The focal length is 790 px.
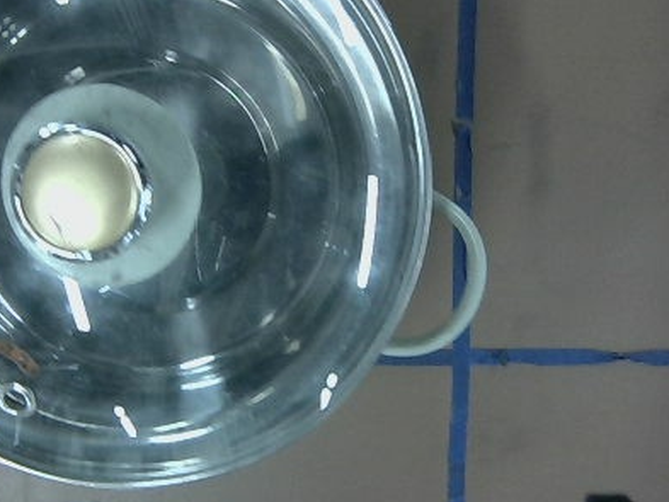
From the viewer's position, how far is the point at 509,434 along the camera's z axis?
0.467m

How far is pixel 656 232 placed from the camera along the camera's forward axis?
45.9 cm

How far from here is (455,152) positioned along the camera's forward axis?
0.446 meters

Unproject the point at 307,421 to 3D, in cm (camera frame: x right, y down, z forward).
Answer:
(-1.1, 6.8, 32.0)

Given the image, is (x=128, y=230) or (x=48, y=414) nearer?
(x=128, y=230)

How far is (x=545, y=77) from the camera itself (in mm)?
445

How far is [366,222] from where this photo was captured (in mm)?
326

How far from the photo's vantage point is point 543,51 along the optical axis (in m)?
0.443

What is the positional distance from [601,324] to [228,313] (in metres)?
0.215

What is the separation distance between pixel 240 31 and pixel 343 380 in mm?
173

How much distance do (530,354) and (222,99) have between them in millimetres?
226

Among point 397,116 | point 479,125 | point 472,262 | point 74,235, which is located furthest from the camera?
point 479,125

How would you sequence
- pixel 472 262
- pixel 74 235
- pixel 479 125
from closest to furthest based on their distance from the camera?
pixel 74 235 < pixel 472 262 < pixel 479 125

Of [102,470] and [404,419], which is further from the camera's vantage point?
[404,419]

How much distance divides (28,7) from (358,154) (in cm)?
15.9

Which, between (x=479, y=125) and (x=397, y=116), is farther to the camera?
(x=479, y=125)

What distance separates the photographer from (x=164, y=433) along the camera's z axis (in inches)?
12.80

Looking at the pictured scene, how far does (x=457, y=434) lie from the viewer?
46.5cm

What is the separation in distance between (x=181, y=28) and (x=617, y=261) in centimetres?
27.2

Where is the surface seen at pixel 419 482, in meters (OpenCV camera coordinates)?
(0.049, 0.134, 0.467)

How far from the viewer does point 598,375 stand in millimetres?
467

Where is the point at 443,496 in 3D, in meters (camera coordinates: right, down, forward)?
(0.063, 0.142, 0.469)

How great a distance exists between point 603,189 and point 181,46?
245 mm
